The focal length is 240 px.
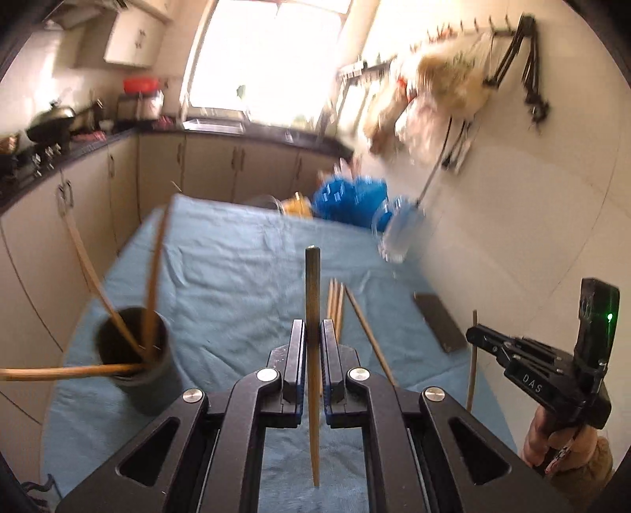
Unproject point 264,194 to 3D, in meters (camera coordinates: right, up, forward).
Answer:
(-0.325, 0.462, 1.532)

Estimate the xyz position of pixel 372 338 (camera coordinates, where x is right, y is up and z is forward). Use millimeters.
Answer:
(98, -123, 383)

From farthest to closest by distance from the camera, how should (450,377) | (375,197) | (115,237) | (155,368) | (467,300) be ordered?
(115,237), (375,197), (467,300), (450,377), (155,368)

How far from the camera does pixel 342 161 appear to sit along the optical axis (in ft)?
4.181

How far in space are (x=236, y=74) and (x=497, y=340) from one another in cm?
223.2

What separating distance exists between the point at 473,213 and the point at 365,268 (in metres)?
0.370

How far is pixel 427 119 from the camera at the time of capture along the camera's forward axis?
0.663 meters

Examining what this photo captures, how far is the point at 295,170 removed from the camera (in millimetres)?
1467

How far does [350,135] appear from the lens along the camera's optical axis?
1.512m

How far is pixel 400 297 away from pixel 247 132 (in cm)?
136.6

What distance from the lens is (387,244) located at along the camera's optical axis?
0.635 metres

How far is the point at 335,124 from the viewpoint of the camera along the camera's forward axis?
1.693 meters

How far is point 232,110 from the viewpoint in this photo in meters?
1.641

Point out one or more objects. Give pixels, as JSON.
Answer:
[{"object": "window", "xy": [268, 60]}, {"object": "plain wooden chopstick", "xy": [313, 299]}]

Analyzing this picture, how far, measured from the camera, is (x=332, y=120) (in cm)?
167.2

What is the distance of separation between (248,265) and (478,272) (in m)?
0.581

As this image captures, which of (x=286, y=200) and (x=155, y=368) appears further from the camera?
(x=286, y=200)

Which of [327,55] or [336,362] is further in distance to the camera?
[327,55]
